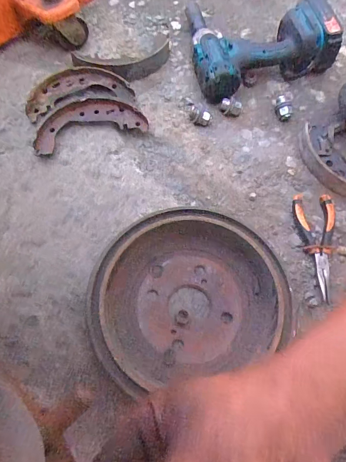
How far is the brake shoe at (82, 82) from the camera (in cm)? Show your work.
Edge pixels: (25, 110), (129, 83)
Real size parallel to the image plane ≈ 17.6 cm
Size in pixels = √((129 − 25)² + (110 − 83)²) = 107 px
Focal length ≈ 340 px
Distance from the camera = focal length × real size / size in pixels = 340 × 17.6 / 107 = 55.9 cm
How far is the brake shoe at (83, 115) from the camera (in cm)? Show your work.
Edge pixels: (33, 144), (146, 117)
Real size parallel to the image plane ≈ 18.7 cm
Size in pixels = √((146 − 33)² + (144 − 117)²) = 116 px
Distance from the camera = focal length × real size / size in pixels = 340 × 18.7 / 116 = 54.8 cm
